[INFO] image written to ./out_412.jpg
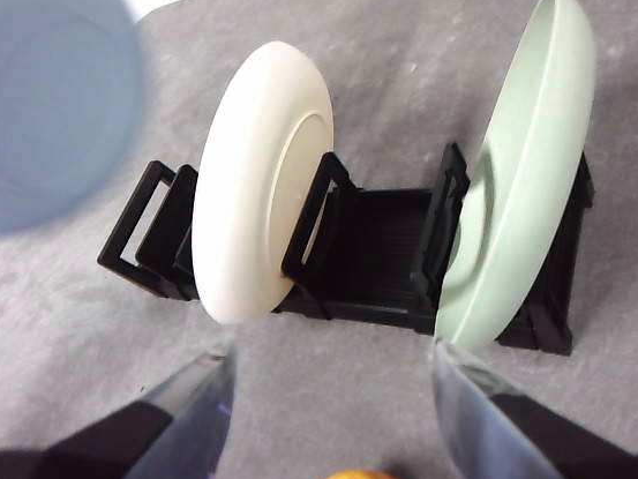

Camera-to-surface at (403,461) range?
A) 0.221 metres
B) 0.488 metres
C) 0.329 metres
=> C
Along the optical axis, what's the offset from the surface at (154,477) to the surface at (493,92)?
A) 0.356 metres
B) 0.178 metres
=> A
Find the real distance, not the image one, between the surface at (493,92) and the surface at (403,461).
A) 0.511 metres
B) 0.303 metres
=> B
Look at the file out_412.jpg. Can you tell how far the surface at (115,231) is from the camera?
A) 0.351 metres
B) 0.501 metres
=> B
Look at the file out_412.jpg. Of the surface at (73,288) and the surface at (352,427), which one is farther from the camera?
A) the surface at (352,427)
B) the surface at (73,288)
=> B
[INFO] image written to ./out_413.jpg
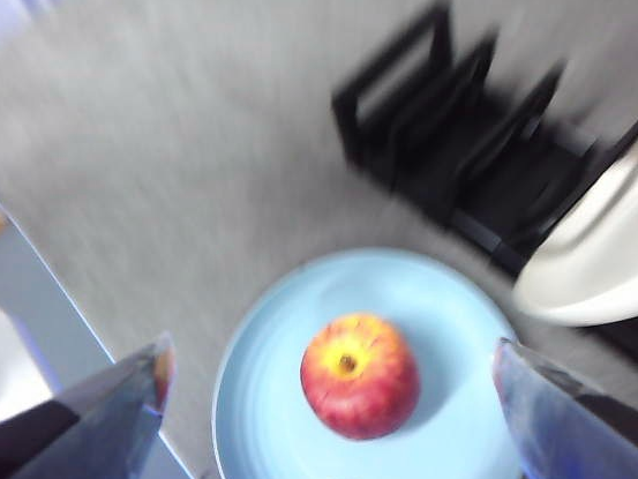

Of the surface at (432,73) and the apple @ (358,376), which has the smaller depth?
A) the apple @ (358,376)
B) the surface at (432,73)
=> A
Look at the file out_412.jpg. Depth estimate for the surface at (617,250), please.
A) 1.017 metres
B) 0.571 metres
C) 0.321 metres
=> C
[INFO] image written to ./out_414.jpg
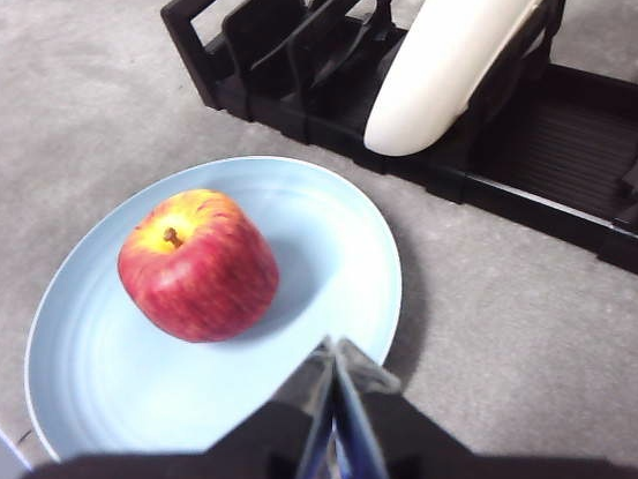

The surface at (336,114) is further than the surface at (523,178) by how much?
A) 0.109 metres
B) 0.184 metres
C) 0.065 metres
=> C
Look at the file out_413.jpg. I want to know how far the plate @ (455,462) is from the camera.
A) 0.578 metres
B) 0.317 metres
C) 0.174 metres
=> B
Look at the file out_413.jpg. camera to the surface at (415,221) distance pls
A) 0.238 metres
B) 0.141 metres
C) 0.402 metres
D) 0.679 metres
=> C
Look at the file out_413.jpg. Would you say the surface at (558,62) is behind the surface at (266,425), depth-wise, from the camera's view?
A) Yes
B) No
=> A
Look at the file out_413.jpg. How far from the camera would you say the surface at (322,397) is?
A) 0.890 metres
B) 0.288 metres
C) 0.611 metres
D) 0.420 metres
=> B
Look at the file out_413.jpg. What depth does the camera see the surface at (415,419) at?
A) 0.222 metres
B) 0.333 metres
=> B
